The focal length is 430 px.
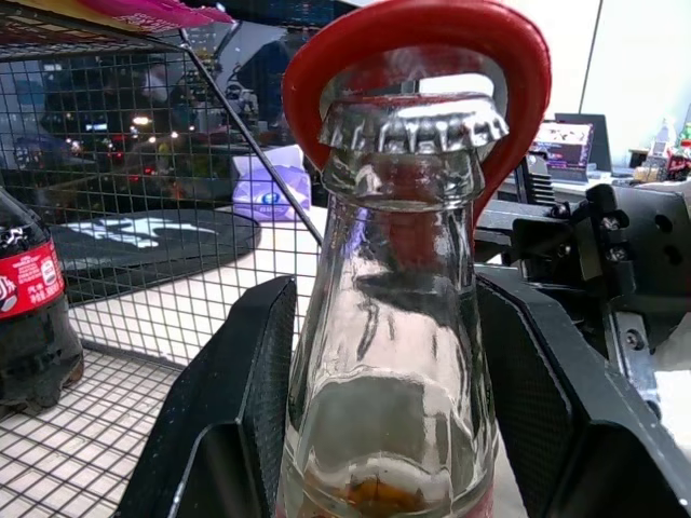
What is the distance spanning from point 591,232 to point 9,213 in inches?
10.97

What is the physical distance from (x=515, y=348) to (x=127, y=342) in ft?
1.061

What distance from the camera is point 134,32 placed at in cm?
18.9

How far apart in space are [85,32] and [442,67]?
185 millimetres

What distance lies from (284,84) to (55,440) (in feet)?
0.835

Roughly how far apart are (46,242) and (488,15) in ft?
0.866

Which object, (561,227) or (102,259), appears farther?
(102,259)

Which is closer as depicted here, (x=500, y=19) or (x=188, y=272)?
(x=500, y=19)

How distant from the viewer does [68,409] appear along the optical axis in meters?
0.258

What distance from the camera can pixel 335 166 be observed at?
0.082m

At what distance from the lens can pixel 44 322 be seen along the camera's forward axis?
241mm

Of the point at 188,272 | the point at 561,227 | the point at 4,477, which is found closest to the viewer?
the point at 561,227

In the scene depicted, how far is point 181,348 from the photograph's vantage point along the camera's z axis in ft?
1.061

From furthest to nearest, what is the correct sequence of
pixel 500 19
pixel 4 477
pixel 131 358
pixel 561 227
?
pixel 131 358 → pixel 4 477 → pixel 561 227 → pixel 500 19

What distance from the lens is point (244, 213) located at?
0.670m

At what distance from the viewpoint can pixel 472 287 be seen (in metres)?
0.084

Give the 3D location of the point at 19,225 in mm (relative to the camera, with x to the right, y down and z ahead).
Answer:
(-177, -18, 229)

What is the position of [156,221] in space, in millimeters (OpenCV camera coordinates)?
(-251, -47, 559)

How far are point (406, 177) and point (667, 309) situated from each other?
0.112 meters

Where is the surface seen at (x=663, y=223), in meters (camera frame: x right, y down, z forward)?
(0.105, -0.011, 0.141)

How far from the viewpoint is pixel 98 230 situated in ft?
1.688

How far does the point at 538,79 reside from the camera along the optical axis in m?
0.073

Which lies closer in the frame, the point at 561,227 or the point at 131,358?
the point at 561,227
